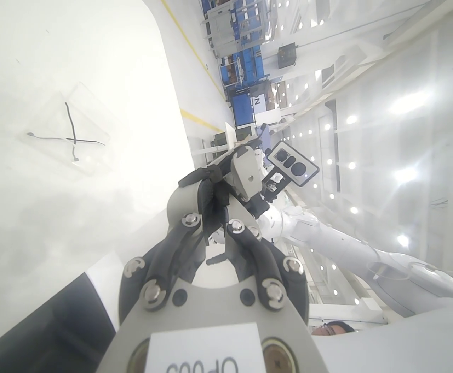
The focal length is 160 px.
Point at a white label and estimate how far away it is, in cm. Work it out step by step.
Pixel: (228, 349)
Edges: (149, 347), (261, 347)
Size in pixels = 261 - 149 = 112 px
Physical size ~ 3.3 cm
Depth = focal length * physical size / size in pixels = 160 * 3.3 / 112 = 4.7 cm
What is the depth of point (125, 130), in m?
0.339
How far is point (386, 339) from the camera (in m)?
0.242
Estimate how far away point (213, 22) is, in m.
4.052
